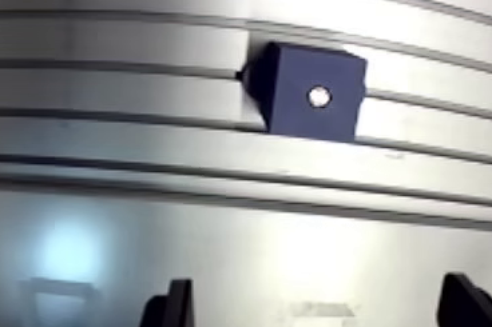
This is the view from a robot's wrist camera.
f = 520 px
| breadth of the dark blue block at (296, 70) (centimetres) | 7.4 |
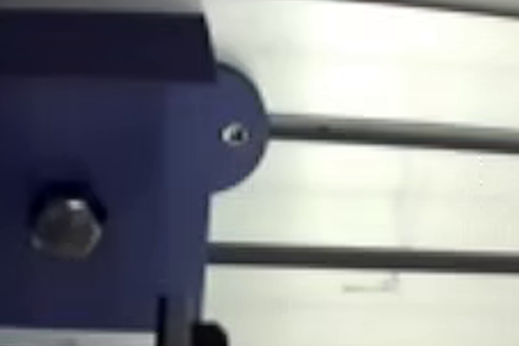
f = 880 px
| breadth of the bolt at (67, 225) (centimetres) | 1.8 |
